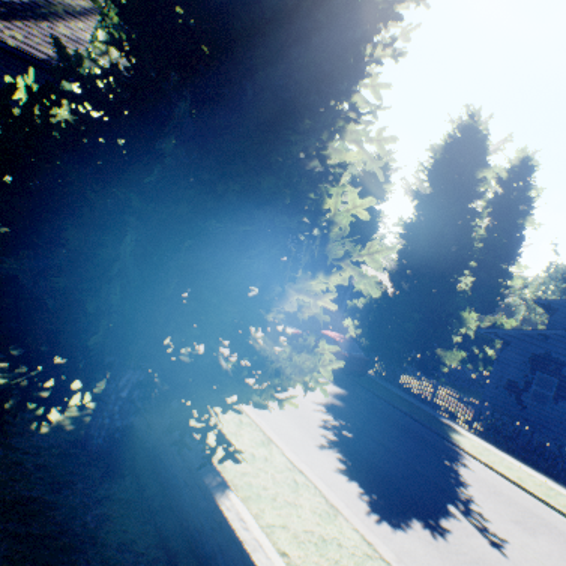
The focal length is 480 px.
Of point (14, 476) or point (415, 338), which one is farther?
point (415, 338)

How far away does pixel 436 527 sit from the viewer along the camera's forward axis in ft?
32.7

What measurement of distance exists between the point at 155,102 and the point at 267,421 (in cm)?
876

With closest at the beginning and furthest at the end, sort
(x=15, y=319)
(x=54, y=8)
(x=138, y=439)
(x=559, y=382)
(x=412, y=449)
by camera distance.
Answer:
(x=15, y=319) → (x=138, y=439) → (x=412, y=449) → (x=54, y=8) → (x=559, y=382)

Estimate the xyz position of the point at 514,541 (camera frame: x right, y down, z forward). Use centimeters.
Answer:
(519, 572, 1061)

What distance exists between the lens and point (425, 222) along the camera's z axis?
80.0 feet

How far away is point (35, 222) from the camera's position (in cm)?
698

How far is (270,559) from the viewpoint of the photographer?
18.4ft

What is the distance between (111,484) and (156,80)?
5.80 m

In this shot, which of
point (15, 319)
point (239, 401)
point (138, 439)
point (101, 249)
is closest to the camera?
point (101, 249)

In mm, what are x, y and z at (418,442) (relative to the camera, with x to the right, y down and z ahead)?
(4584, 5256, 16074)

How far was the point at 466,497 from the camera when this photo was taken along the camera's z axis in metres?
12.3

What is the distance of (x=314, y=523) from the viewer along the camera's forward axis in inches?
328

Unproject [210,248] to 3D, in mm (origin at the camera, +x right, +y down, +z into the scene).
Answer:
(-1058, -564, 7633)

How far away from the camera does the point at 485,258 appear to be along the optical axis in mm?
48943

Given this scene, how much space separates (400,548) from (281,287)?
515 cm

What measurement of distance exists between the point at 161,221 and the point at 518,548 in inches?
394

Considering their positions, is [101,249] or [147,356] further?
[147,356]

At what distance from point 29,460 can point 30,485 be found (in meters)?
0.67

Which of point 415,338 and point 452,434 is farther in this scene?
point 415,338

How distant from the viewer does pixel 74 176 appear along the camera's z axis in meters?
5.49

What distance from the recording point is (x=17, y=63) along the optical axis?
15042mm

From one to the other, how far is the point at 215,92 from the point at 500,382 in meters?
21.5
